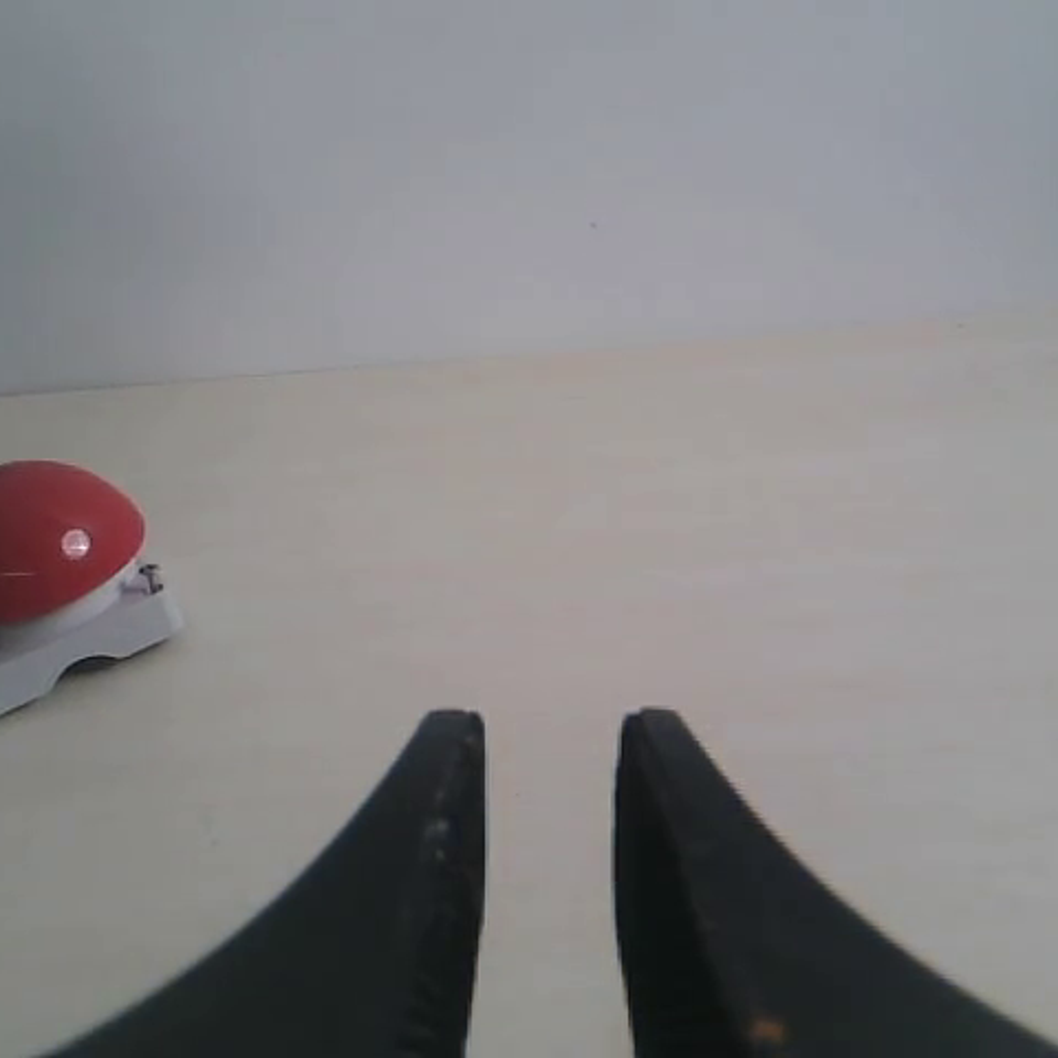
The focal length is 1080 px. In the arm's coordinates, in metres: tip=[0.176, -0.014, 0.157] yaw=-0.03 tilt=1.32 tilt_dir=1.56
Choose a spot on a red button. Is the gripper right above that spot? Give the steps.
Red button: at (18, 543)
Going straight down, the gripper lands: below the image
Gap right in the image ≈ -0.208 m
Gap up in the image ≈ 0.248 m
Image right, in the arm's axes = (cos(yaw), sin(yaw)) = (cos(-0.03), sin(-0.03)) = (1.000, -0.030)
Image up, in the arm's axes = (-sin(yaw), cos(yaw)) = (0.030, 1.000)
Move = gap right * image right + gap up * image up = -0.208 * (1.000, -0.030) + 0.248 * (0.030, 1.000) = (-0.201, 0.254) m
New position = tip + move = (0.176, -0.014) + (-0.201, 0.254) = (-0.025, 0.240) m
Distance to move = sqrt((-0.201)^2 + 0.254^2) = 0.324 m
Lined up (within 0.02 m)? 0.324 >= 0.02, so no
